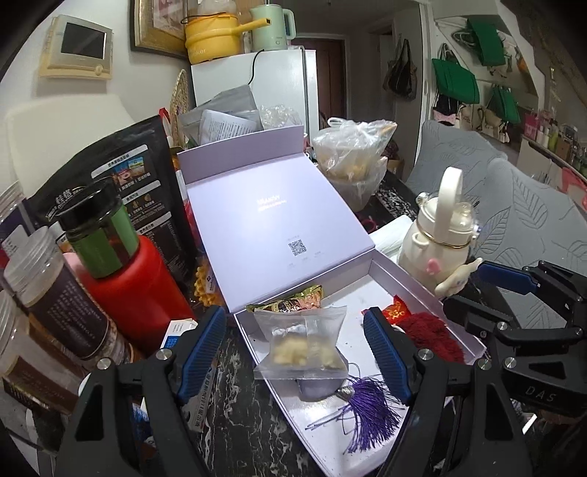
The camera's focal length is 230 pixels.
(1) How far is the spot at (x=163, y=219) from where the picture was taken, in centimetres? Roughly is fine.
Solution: approx. 27 centimetres
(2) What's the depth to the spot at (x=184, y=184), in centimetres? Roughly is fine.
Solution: approx. 34 centimetres
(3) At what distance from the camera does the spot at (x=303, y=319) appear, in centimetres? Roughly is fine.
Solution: approx. 20 centimetres
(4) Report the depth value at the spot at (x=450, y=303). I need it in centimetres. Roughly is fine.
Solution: approx. 12 centimetres
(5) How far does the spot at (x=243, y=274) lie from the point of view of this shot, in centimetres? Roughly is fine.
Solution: approx. 27 centimetres
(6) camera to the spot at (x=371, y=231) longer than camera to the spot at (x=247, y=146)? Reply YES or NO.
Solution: YES
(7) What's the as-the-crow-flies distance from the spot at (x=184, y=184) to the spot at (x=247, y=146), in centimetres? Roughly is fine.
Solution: approx. 12 centimetres
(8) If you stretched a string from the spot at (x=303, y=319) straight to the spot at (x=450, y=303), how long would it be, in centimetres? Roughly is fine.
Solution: approx. 13 centimetres
